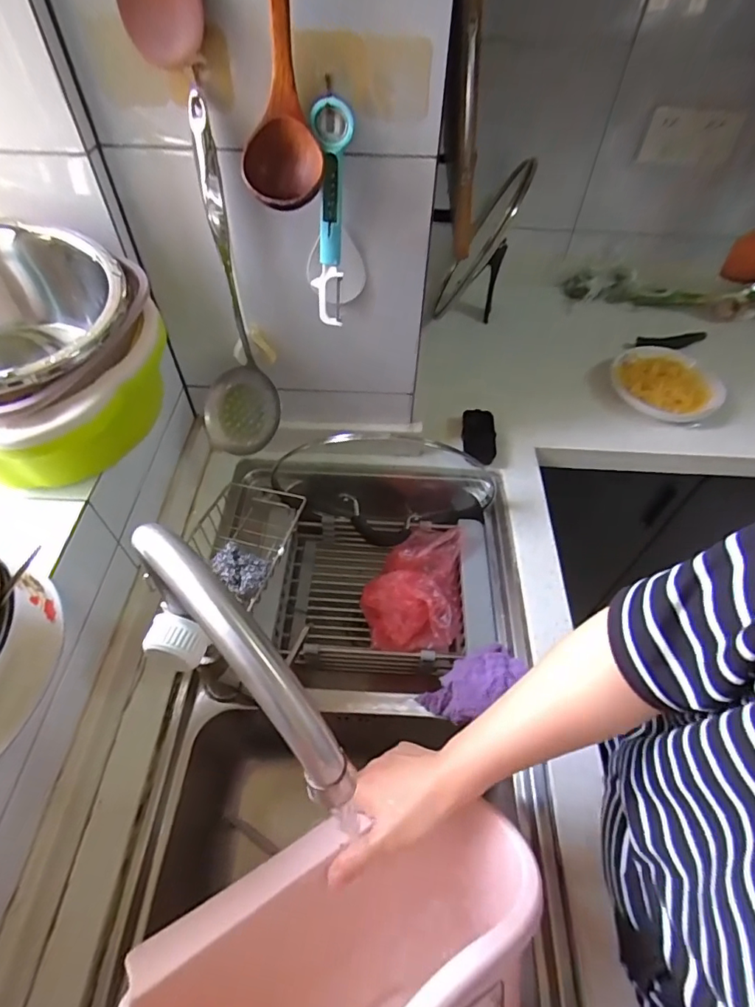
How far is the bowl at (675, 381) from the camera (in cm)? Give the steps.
Opposite edges: (612, 362), (718, 410)
Physical size ≈ 21.7 cm
Apparent size = sqrt((718 - 612)^2 + (410 - 362)^2) = 116 px
Focal length ≈ 500 px
Distance = focal length * physical size / apparent size = 500 * 21.7 / 116 = 93.5 cm
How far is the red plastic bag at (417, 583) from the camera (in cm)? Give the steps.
Opposite edges: (416, 529), (415, 652)
Physical size ≈ 18.1 cm
Apparent size = sqrt((416 - 415)^2 + (652 - 529)^2) = 123 px
Distance = focal length * physical size / apparent size = 500 * 18.1 / 123 = 73.6 cm
